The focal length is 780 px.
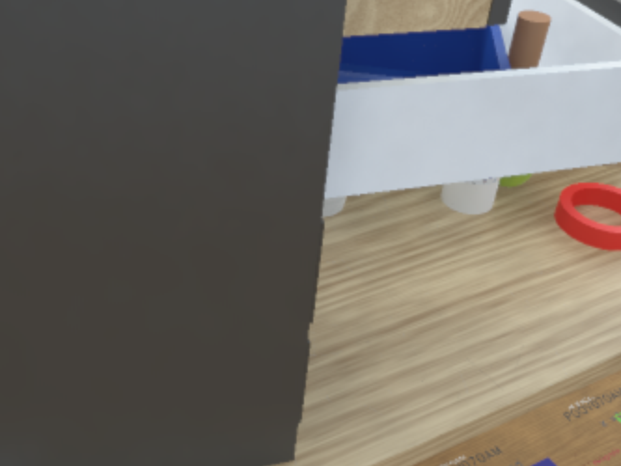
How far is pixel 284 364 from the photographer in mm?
535

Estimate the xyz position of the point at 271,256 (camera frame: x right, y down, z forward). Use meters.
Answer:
(-0.024, 0.014, 0.473)

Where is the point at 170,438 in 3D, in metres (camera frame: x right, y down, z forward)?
(-0.098, 0.144, 0.542)

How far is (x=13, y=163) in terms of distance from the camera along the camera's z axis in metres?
0.382

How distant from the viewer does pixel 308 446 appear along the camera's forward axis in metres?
0.616

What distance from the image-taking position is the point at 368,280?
0.788 metres

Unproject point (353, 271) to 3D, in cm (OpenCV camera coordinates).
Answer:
(4.3, 3.9, 79.8)

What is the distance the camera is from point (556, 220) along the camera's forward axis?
0.900m

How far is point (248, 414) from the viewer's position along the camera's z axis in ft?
1.817

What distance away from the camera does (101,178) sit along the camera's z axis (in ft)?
1.323

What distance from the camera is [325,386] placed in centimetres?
66.8

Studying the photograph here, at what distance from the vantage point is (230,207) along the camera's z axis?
1.449ft
